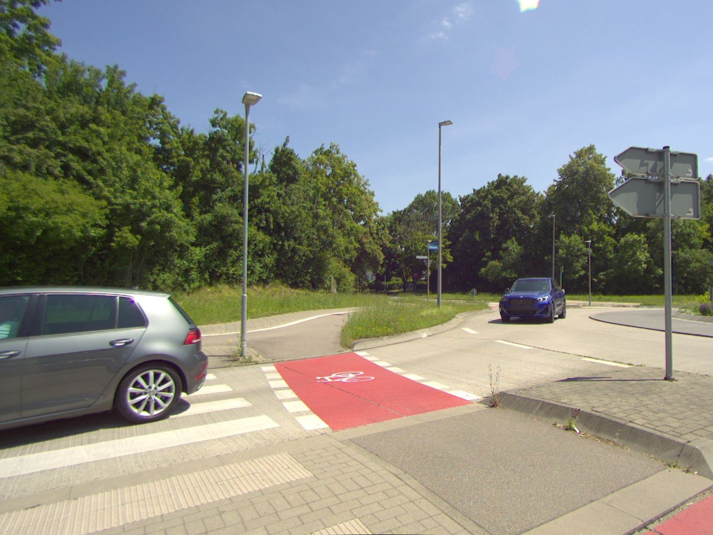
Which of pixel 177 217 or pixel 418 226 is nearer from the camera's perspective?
pixel 177 217

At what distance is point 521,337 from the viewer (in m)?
11.1

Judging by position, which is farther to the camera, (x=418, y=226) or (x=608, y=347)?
(x=418, y=226)

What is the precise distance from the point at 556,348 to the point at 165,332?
7.62 meters

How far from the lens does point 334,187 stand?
40902 millimetres

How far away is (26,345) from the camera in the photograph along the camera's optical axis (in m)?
4.23

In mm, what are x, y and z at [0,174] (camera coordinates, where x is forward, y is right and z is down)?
(16863, -12909, -3265)

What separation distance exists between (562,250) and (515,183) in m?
16.8

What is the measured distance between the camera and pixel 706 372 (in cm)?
657

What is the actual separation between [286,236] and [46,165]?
11.8 meters

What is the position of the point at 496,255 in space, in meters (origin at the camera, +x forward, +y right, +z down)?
(61.45, 19.96, -1.67)

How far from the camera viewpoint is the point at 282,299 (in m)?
21.8

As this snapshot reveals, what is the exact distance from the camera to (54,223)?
47.3ft

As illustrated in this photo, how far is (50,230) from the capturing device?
575 inches

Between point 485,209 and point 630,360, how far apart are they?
56528mm

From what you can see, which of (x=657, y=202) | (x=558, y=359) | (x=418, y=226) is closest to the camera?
(x=657, y=202)

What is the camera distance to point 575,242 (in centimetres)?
4901

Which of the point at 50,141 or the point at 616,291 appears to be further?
the point at 616,291

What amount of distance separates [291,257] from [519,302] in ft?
50.8

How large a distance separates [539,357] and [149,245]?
1641cm

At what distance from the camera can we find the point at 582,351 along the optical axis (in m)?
8.75

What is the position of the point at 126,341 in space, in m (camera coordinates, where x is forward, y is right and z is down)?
(4.70, -2.36, 0.74)

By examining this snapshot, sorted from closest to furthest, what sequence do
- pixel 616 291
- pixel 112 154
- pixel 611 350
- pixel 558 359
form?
1. pixel 558 359
2. pixel 611 350
3. pixel 112 154
4. pixel 616 291
